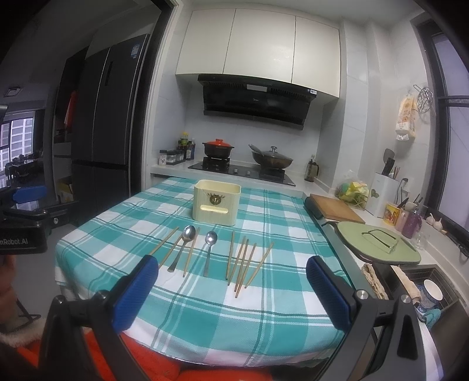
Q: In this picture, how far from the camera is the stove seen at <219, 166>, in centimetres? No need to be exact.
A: 133
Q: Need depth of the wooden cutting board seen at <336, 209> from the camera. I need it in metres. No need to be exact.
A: 0.73
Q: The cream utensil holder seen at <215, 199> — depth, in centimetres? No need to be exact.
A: 60
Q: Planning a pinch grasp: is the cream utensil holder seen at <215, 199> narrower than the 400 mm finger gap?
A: yes
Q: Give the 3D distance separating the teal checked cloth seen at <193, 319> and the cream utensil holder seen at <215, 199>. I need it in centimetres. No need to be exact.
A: 40
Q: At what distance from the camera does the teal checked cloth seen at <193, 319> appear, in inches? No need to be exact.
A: 11
